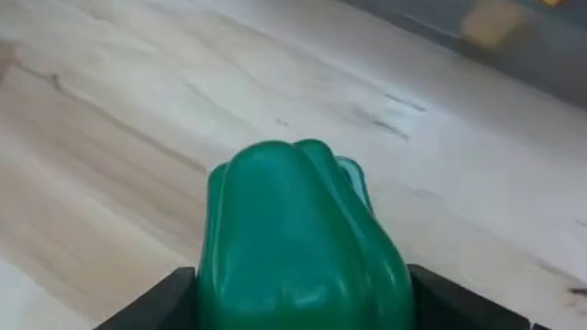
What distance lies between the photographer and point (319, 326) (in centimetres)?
7.9

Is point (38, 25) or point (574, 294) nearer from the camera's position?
point (574, 294)

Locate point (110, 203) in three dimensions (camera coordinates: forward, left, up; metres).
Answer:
(0.181, 0.073, -0.015)

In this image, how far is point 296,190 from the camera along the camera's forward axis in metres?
0.094

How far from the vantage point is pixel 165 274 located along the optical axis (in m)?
0.174

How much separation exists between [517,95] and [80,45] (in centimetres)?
16.4

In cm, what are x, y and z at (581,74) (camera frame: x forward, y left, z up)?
(13.1, -7.5, 2.3)

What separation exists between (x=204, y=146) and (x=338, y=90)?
53 millimetres

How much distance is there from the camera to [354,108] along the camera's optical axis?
16.7cm

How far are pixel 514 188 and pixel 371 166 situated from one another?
45mm

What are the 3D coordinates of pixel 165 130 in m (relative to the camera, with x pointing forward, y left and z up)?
(0.180, 0.050, 0.013)

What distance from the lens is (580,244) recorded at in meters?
0.149

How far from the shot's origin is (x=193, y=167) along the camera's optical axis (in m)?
0.176

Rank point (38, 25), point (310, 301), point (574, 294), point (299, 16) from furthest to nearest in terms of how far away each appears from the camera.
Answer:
point (38, 25) > point (299, 16) > point (574, 294) > point (310, 301)

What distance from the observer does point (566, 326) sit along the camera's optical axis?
0.148 m

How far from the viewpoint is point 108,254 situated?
0.588 feet

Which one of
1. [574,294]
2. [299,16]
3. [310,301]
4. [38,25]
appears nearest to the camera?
[310,301]

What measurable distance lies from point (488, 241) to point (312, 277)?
0.306 ft

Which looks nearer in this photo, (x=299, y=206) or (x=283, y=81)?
(x=299, y=206)

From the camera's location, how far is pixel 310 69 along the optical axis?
6.72 inches

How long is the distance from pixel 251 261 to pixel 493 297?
0.331 ft

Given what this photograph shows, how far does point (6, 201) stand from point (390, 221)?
15.9cm
